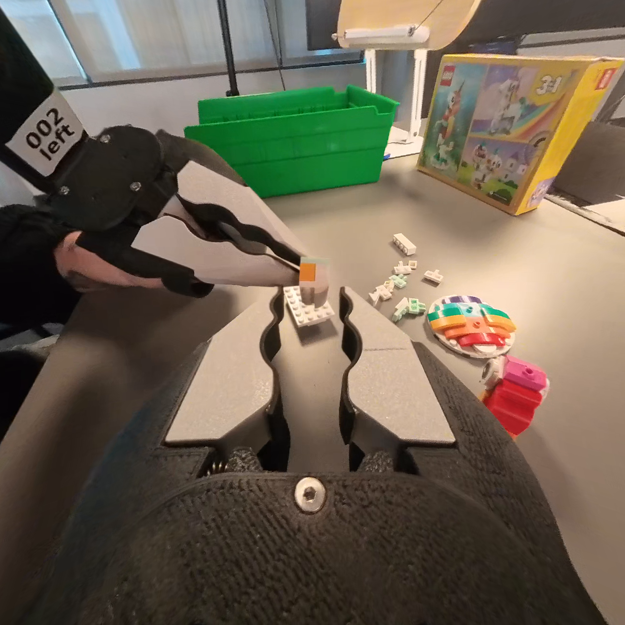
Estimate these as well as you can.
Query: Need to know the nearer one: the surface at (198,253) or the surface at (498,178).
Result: the surface at (198,253)
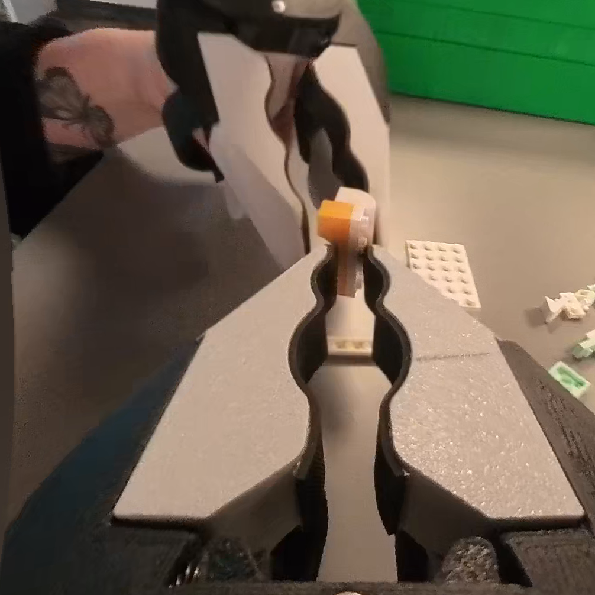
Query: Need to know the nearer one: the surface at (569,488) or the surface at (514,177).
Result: the surface at (569,488)
